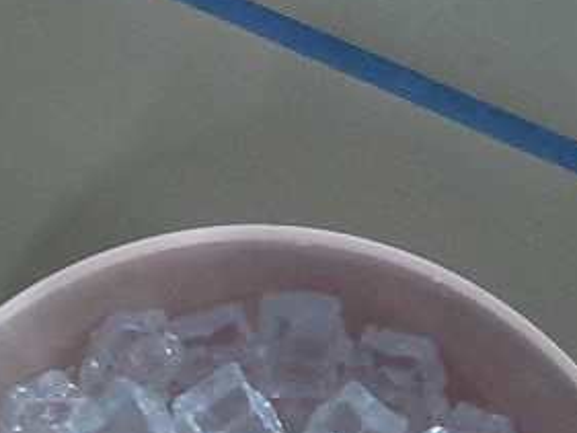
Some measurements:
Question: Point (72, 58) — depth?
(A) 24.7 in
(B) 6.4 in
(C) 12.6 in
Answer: (C) 12.6 in

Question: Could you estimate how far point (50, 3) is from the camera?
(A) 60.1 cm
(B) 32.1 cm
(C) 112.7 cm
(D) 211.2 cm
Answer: (B) 32.1 cm

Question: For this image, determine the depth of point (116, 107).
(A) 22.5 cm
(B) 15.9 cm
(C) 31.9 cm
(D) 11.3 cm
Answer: (C) 31.9 cm

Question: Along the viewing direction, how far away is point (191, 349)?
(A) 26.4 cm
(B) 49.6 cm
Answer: (A) 26.4 cm

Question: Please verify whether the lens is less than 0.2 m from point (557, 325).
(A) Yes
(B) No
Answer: (B) No

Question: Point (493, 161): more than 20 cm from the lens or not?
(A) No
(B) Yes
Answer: (B) Yes

